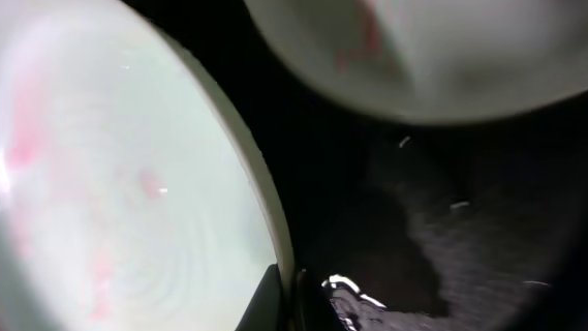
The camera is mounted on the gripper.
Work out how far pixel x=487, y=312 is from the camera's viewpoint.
0.143 metres
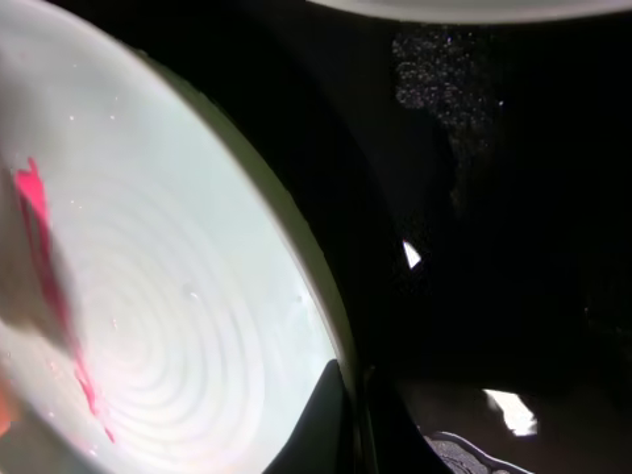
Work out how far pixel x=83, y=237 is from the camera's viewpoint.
0.136 metres
